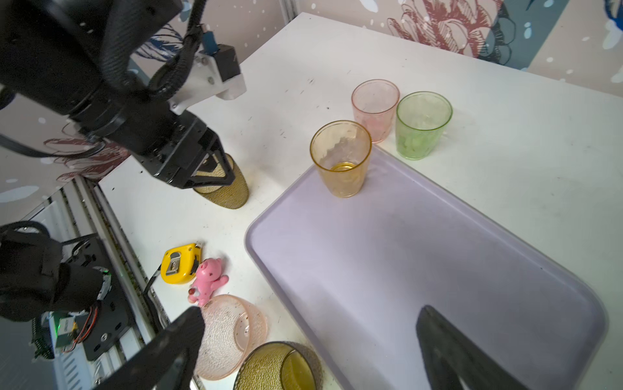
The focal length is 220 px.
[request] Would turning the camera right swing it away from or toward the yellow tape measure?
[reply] Away from
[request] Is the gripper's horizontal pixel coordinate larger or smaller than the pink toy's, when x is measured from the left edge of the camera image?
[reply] Larger
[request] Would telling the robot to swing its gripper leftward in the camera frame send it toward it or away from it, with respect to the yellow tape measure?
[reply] Toward it
